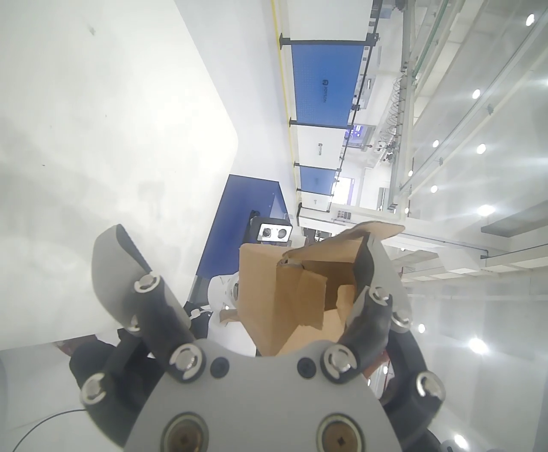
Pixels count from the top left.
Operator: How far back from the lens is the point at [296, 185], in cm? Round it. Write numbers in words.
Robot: five hundred ninety-two centimetres
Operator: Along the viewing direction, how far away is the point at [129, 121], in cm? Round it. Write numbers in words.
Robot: thirty-three centimetres
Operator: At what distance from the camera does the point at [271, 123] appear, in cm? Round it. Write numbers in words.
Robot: three hundred one centimetres
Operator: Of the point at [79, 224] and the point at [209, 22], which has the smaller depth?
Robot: the point at [79, 224]
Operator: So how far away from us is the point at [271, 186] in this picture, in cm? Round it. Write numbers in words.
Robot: seventy-seven centimetres
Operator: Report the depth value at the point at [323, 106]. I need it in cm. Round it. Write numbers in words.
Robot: three hundred thirty-seven centimetres
